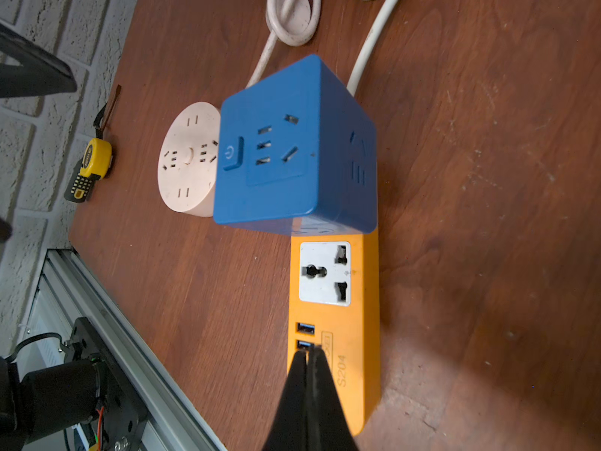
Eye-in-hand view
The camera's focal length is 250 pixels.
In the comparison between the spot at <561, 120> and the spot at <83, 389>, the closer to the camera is the spot at <561, 120>.
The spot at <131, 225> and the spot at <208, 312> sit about 182 mm from each other.
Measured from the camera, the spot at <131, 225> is 339 mm away.
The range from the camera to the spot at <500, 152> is 132 mm.
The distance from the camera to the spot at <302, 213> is 92 mm.
